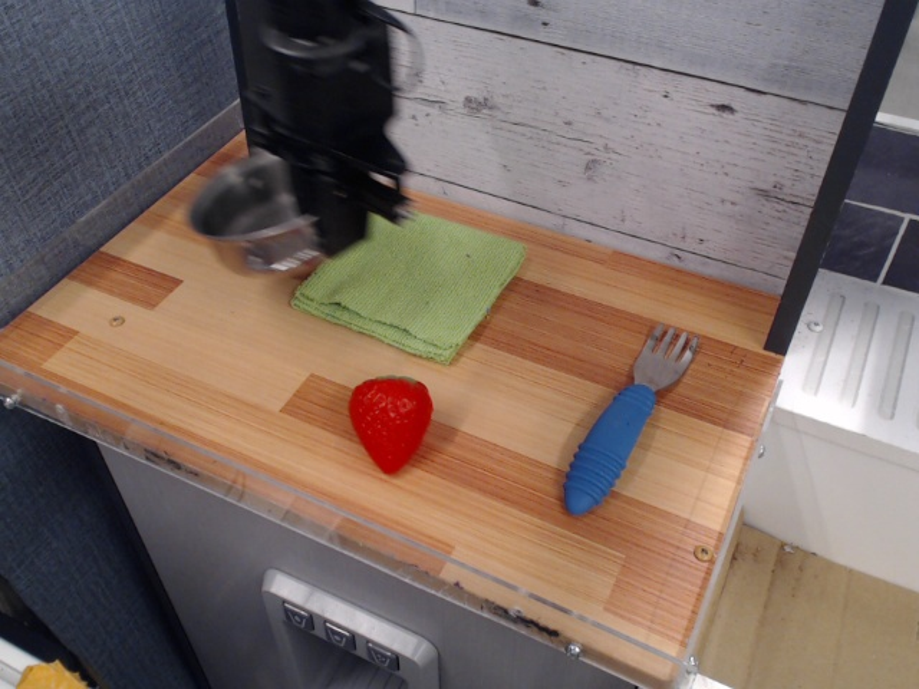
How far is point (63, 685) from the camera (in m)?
0.26
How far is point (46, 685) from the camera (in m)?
0.26
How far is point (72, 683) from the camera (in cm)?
25.5
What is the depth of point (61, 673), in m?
0.26
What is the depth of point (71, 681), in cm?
25.5
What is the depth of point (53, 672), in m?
0.26
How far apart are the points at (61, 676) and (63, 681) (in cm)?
0.2
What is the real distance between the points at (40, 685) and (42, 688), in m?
0.001
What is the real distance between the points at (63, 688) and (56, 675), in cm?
0.5
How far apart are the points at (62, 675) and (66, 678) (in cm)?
0.2
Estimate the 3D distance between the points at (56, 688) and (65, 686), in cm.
0.2
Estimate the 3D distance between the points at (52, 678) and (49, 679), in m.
0.001
